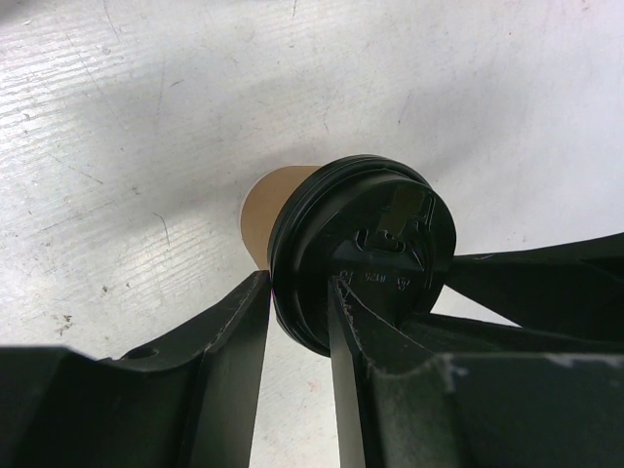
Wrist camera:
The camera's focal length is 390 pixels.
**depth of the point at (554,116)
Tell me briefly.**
Close to 13.3 inches.

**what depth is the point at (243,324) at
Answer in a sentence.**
Its depth is about 3.8 inches.

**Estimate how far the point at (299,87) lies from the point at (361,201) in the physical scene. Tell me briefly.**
Straight line: 4.4 inches.

